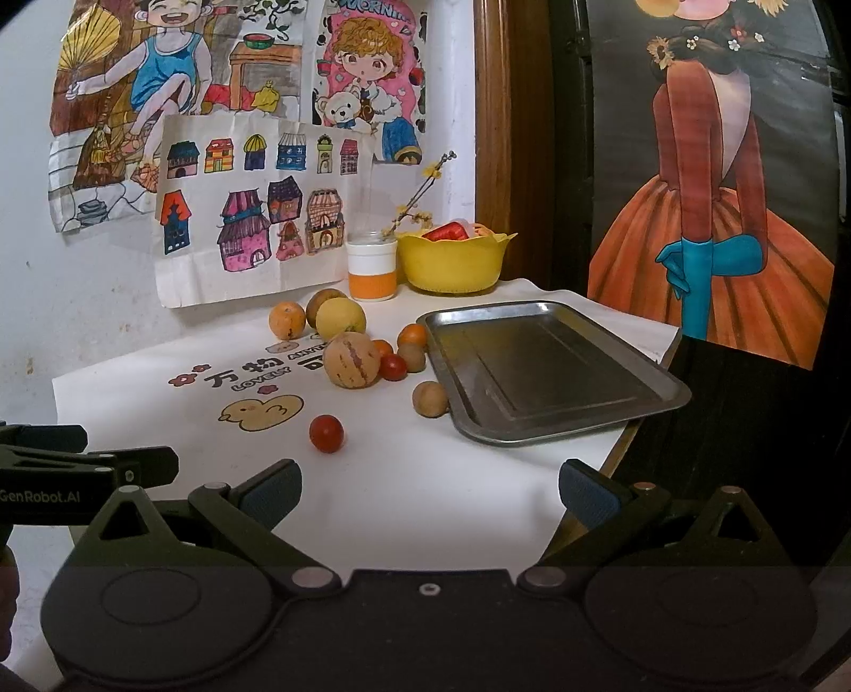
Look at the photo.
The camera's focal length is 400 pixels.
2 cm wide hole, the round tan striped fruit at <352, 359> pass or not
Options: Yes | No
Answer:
No
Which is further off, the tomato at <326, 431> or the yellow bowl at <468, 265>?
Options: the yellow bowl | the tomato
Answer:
the yellow bowl
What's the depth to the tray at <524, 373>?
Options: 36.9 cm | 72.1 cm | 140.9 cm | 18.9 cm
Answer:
36.9 cm
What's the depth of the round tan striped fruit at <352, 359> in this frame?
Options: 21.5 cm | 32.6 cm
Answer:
32.6 cm
